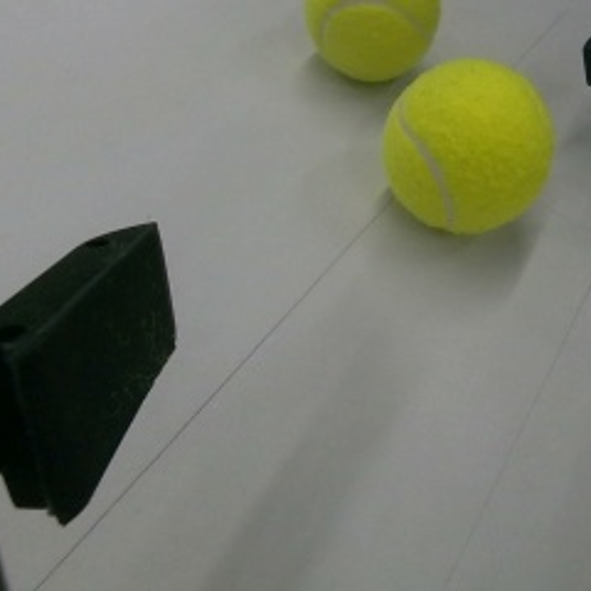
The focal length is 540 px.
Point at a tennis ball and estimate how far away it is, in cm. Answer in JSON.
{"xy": [373, 33], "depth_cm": 24.1}
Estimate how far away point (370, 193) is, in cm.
23.8
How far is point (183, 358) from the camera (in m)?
0.180
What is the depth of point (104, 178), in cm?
21.7
